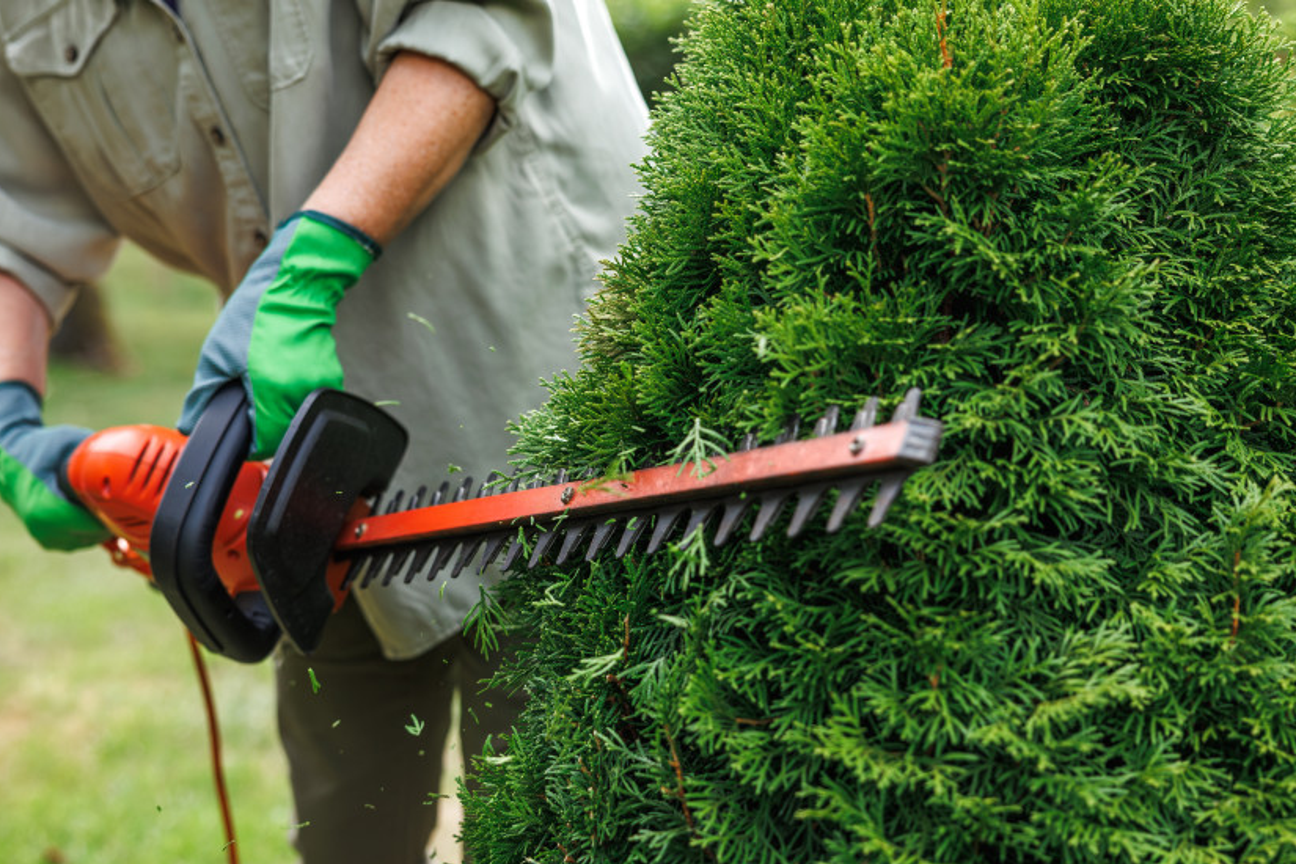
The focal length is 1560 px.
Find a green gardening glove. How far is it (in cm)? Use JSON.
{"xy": [281, 325], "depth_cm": 142.2}
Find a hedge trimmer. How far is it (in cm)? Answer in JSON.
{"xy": [384, 536], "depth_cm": 130.5}
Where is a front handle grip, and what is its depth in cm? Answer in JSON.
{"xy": [198, 533], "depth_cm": 132.8}
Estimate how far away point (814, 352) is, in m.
1.001
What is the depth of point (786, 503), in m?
1.009
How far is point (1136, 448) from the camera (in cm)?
98.9
